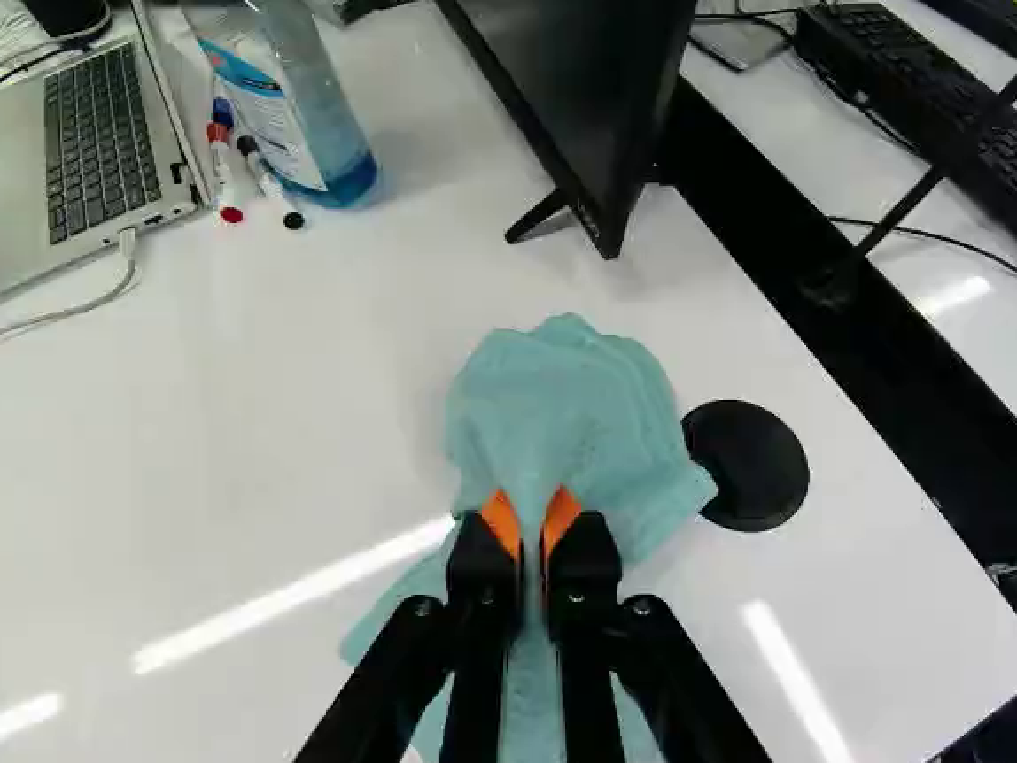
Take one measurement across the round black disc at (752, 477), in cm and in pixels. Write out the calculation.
Physical size ≈ 8.8 cm
Edge pixels: (735, 401), (765, 531)
Apparent size = √((765 - 735)² + (531 - 401)²) = 133 px
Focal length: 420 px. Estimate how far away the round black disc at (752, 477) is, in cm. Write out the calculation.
Distance = focal length · physical size / apparent size = 420 · 8.8 / 133 = 27.8 cm
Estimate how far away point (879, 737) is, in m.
0.228
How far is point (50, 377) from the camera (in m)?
0.318
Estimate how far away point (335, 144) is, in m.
0.321
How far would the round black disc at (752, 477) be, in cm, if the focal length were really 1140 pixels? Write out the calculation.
Distance = focal length · physical size / apparent size = 1140 · 8.8 / 133 = 75.4 cm
